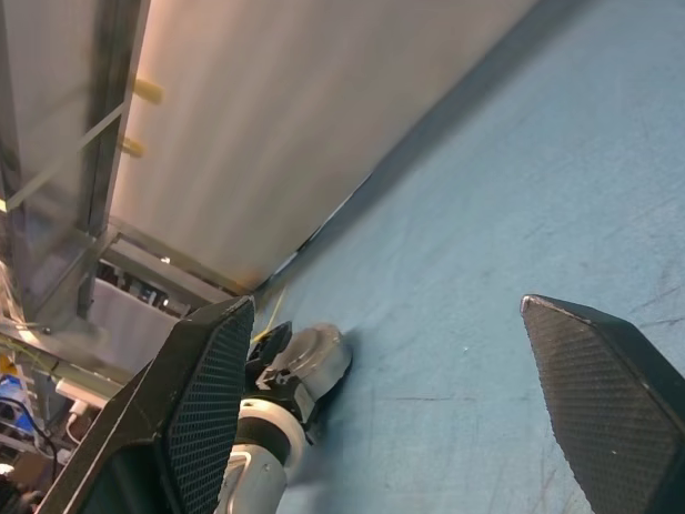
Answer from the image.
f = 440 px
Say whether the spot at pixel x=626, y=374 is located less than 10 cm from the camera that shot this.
yes

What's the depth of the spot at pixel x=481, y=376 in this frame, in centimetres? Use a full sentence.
The camera sees the spot at pixel x=481, y=376 at a depth of 26 cm.

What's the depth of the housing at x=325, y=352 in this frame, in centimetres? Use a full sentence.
From the lens, the housing at x=325, y=352 is about 40 cm away.

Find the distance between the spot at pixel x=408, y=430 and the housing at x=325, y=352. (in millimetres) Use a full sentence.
Taking depth into account, the spot at pixel x=408, y=430 and the housing at x=325, y=352 are 126 mm apart.

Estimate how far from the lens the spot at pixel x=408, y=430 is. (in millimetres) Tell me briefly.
The depth of the spot at pixel x=408, y=430 is 292 mm.

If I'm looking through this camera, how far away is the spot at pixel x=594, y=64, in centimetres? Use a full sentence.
From where the picture was taken, the spot at pixel x=594, y=64 is about 33 cm away.

